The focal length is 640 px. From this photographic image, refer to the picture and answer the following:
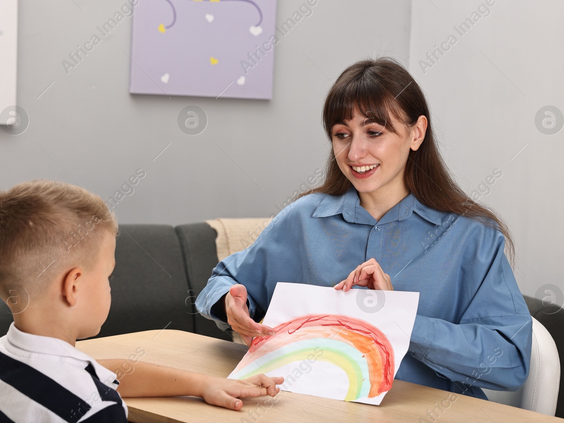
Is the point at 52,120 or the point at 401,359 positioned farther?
the point at 52,120

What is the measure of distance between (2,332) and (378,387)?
1.64 meters

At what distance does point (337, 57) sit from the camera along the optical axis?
329 centimetres

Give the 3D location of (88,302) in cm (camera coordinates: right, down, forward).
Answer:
(-29, 13, 96)

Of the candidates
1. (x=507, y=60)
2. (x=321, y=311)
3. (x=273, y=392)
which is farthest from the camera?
(x=507, y=60)

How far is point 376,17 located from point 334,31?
0.25 meters

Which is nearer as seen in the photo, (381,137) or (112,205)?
(381,137)

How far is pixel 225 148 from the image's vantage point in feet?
10.0

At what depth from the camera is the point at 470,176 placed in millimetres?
2695

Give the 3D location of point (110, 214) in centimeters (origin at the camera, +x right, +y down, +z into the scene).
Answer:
(-27, 0, 102)

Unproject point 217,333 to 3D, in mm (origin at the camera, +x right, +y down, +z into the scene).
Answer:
(-272, 517, 2741)

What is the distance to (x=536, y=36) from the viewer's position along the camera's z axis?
7.52 feet

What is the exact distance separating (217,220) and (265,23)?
99cm

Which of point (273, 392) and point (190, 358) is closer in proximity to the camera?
point (273, 392)

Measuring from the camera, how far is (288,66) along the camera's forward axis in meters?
3.20

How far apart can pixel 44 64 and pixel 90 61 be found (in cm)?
19

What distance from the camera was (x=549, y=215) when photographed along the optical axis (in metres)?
2.19

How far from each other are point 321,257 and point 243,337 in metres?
0.28

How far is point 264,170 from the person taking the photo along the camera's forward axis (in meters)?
3.17

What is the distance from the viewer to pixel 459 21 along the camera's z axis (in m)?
2.80

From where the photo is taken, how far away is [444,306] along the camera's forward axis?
1.40m

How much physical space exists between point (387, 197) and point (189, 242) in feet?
4.50

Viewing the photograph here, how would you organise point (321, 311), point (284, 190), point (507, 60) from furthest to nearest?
point (284, 190), point (507, 60), point (321, 311)
